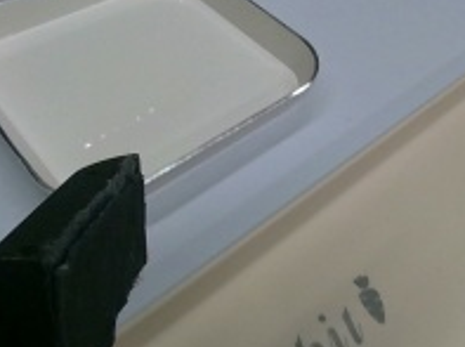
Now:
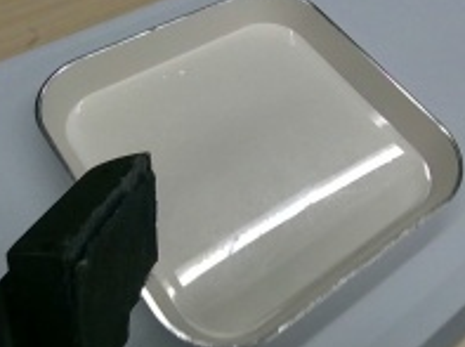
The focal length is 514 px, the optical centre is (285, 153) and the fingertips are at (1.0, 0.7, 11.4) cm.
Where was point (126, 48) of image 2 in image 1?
[26, 1]
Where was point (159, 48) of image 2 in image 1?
[58, 3]
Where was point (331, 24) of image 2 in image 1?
out of view
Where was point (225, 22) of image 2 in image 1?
out of view
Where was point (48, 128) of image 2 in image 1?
out of view
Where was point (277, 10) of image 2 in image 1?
out of view
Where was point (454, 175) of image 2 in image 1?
[311, 69]
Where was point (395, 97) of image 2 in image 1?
[264, 23]
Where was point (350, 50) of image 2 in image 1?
out of view
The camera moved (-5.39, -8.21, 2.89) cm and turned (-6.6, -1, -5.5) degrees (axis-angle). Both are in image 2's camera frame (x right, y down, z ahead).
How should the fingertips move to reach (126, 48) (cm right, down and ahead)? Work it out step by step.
Match in image 1: (26, 1)
Lens distortion: small
With the camera's turn undone = (26, 1) rotated by (6.6, 1, 5.5) degrees = (45, -89)
Shift in y = -89 − 48 = -137 px
Pixels from centre = -89 − 153 = -242 px
Depth = (focal length × move down − pixels from centre × move ahead) / shift = (514 × (-8.21) − (-242) × 2.89) / (-137) = (-4219.94 − (-699.38)) / (-137) = -3520.56 / (-137) = 25.7 cm
Right of the camera = (x − centre x) × depth / focal length = (126 − 285) × 25.7 / 514 = -7.9 cm
Down from the camera = (y − centre y) × depth / focal length = (48 − 153) × 25.7 / 514 = -5.2 cm
Offset = (right, down, depth) − fingertips = (-7.9, -5.2, 25.7) − (1.0, 0.7, 11.4) = (-8.9, -5.9, 14.3) cm
Between the fingers? no
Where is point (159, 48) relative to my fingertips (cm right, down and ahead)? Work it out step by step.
Match in image 1: (58, 3)
Lens distortion: small
With the camera's turn undone = (58, 3) rotated by (6.6, 1, 5.5) degrees = (78, -84)
Shift in y = -84 − 48 = -132 px
Pixels from centre = -84 − 153 = -237 px
Depth = (focal length × move down − pixels from centre × move ahead) / shift = (514 × (-8.21) − (-237) × 2.89) / (-132) = (-4219.94 − (-684.93)) / (-132) = -3535.01 / (-132) = 26.8 cm
Right of the camera = (x − centre x) × depth / focal length = (159 − 285) × 26.8 / 514 = -6.6 cm
Down from the camera = (y − centre y) × depth / focal length = (48 − 153) × 26.8 / 514 = -5.5 cm
Offset = (right, down, depth) − fingertips = (-6.6, -5.5, 26.8) − (1.0, 0.7, 11.4) = (-7.6, -6.2, 15.4) cm
Between the fingers? no
